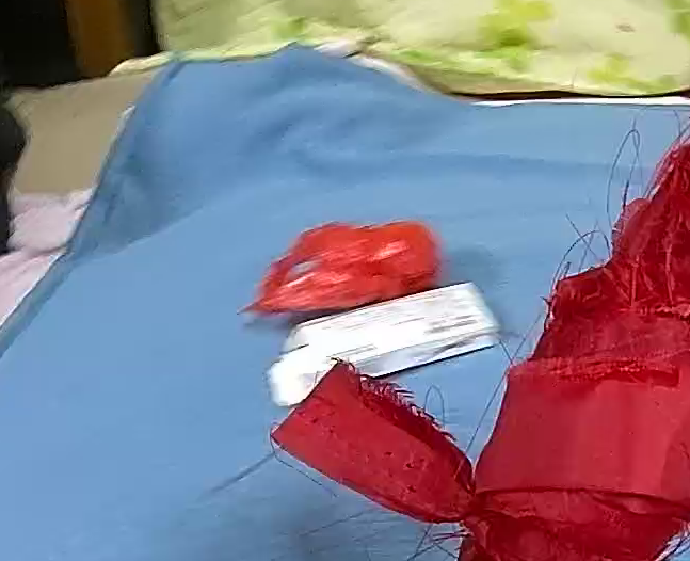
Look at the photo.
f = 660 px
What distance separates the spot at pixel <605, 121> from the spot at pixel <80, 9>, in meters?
0.777 meters
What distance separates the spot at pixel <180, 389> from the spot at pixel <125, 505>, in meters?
0.085 meters
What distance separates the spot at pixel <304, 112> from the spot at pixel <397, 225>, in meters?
0.299 meters
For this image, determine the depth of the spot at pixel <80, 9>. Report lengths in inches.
35.2 inches
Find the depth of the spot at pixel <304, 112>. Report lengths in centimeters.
64.6 centimeters
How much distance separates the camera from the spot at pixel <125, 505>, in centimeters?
31.7 centimeters
